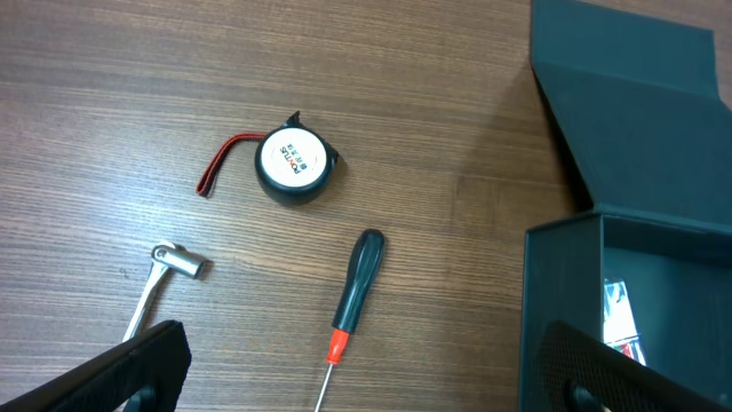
Set the gripper width for the round black tape measure near (295, 158): how wide is it (cm)?
5.4
distance camera the screwdriver
[cm]
26.8
